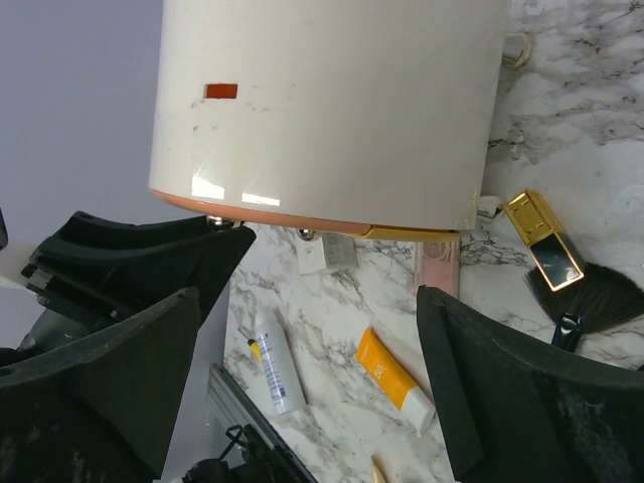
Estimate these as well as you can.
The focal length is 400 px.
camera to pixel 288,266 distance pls Maybe 60.5 cm.
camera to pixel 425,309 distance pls Maybe 14.1 cm.
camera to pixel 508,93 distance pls Maybe 32.4 cm.
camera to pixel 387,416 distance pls Maybe 43.9 cm.
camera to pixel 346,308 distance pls Maybe 49.4 cm.
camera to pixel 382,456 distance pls Maybe 44.6 cm.
